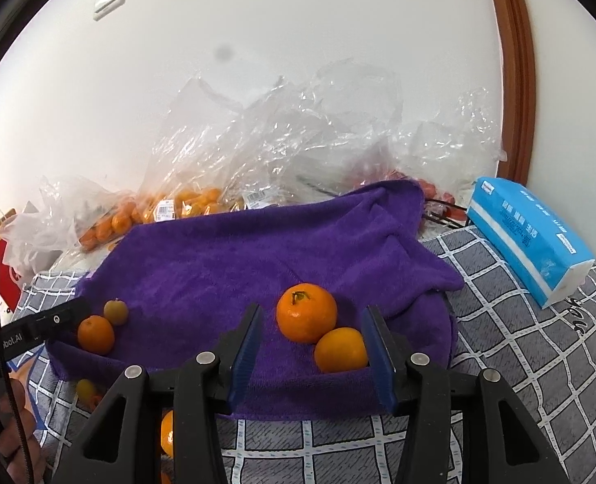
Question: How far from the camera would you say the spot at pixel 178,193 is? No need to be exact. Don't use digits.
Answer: thirty-six centimetres

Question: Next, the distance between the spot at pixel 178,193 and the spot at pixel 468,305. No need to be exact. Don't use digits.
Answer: forty centimetres

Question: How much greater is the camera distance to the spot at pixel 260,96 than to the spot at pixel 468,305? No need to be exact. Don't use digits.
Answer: eighteen centimetres

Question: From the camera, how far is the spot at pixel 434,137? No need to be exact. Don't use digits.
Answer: thirty-three centimetres

